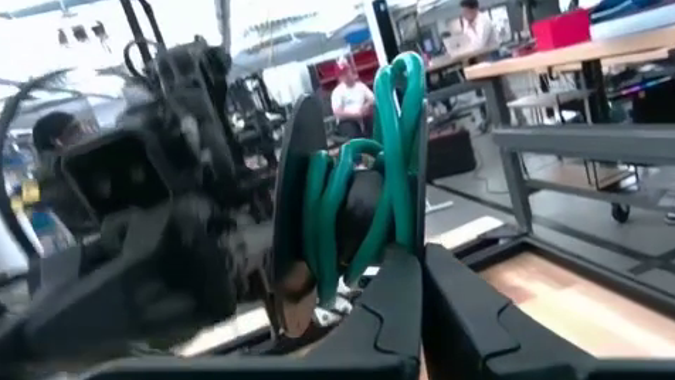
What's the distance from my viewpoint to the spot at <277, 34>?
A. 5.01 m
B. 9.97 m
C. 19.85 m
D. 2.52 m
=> A. 5.01 m
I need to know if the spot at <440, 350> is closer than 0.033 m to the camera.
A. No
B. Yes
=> A. No
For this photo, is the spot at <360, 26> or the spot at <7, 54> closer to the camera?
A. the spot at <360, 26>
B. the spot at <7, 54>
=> B. the spot at <7, 54>
